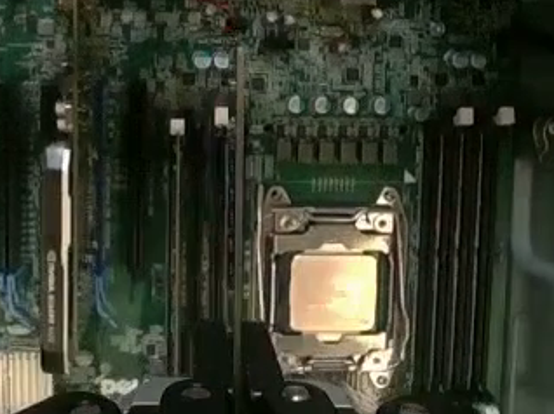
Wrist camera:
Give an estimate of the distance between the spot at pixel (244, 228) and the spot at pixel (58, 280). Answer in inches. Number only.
4.2
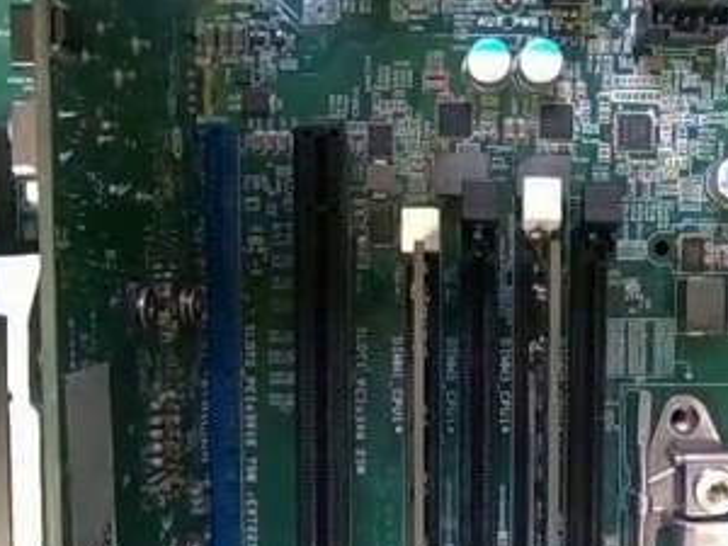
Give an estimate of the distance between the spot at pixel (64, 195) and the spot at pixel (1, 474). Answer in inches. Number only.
1.3
